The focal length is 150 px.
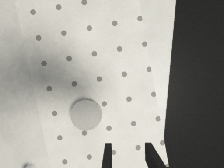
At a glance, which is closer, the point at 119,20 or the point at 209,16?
the point at 119,20

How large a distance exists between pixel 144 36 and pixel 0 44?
0.920ft

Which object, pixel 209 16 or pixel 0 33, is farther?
pixel 209 16

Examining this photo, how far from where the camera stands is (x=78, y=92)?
0.961 feet

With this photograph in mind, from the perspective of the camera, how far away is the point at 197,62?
112.2cm

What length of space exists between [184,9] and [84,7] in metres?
1.092

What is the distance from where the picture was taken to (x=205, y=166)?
3.800ft

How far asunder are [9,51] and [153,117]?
311 millimetres

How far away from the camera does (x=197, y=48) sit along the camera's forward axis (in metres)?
1.117

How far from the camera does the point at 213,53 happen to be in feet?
3.675

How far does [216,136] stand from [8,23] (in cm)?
142.4

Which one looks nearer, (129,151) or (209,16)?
(129,151)

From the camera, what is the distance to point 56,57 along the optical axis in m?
0.289

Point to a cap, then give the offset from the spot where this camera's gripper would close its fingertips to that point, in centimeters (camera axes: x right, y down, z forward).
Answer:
[86,114], offset (-6.1, 0.5, 16.2)

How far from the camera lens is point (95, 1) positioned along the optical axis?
0.285 m

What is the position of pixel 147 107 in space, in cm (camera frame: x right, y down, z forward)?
(7.1, 4.7, 29.5)

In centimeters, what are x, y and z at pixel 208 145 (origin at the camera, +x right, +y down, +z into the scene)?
(75.0, 48.1, 115.1)

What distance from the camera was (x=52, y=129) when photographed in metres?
0.296
